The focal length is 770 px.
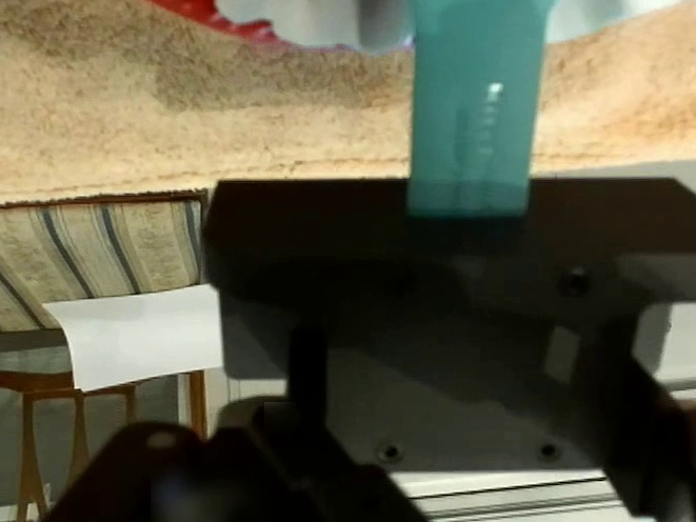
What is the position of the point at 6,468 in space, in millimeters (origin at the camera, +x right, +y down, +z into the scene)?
(-614, 374, 1347)

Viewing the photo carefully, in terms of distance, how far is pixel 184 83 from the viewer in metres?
0.247

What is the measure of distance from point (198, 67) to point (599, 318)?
0.154 metres

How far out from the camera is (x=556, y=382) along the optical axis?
14.8 centimetres

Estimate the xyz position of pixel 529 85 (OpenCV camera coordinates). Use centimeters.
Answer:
(3.1, -3.0, 13.6)

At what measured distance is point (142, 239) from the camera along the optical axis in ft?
3.348

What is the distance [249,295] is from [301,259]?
0.041 ft

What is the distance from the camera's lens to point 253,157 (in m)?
0.288

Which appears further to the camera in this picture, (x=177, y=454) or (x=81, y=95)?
(x=81, y=95)

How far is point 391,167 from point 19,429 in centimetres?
123.7

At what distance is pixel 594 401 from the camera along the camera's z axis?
0.150 meters

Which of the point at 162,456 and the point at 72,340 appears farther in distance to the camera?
the point at 72,340

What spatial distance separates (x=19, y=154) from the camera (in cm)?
26.9

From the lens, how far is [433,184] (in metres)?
0.145

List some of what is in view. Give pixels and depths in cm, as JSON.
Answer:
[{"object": "blue ladle", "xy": [477, 109], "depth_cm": 13.8}]

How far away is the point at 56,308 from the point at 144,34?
1.077m

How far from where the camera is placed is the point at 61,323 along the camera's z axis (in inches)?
49.20

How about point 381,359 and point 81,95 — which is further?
point 81,95
